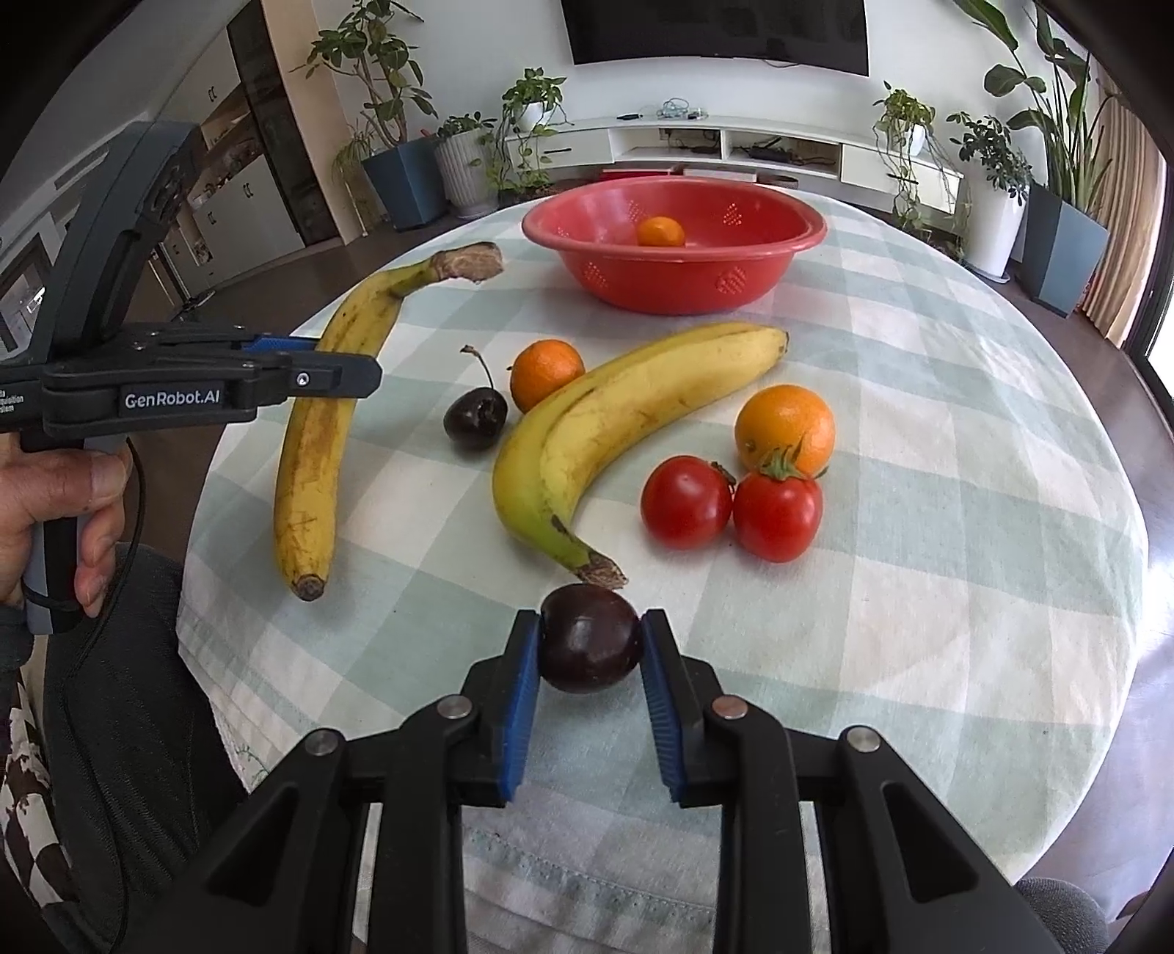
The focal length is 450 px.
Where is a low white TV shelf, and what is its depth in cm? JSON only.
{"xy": [734, 143], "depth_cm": 143.2}
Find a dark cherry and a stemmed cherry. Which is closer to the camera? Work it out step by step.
Dark cherry: at (588, 635), depth ≈ 10.6 cm
Stemmed cherry: at (477, 419), depth ≈ 19.0 cm
Depths: 10.6 < 19.0
Closer: dark cherry
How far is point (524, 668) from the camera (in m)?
0.088
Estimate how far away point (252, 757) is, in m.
0.117
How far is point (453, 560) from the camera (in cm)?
16.8
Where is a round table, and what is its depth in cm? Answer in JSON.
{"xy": [954, 440], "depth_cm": 16.1}
